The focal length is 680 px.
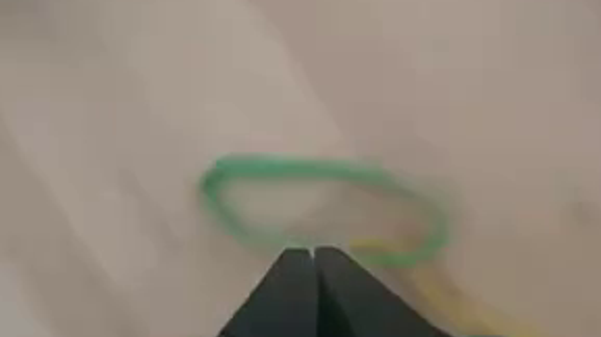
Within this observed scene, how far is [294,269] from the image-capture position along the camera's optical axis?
9.6 centimetres

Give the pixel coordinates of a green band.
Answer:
(325, 204)

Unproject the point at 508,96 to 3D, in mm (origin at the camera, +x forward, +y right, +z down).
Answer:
(214, 63, -22)

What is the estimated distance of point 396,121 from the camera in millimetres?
216

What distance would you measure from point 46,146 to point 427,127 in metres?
0.126

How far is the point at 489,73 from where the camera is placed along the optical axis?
0.702 feet

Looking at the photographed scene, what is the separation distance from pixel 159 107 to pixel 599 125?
0.138m

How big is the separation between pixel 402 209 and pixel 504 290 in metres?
0.039

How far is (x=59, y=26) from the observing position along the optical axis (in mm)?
225

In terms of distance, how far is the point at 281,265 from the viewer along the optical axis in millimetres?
98

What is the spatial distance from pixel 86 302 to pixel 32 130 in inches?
2.43

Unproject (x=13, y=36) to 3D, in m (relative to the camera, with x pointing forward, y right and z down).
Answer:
(0.226, -0.099, -0.046)

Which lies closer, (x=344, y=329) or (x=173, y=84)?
(x=344, y=329)

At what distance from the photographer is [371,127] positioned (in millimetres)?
216

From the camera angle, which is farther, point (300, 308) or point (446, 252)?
point (446, 252)

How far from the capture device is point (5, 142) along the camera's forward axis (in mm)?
226

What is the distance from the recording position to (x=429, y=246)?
215 mm
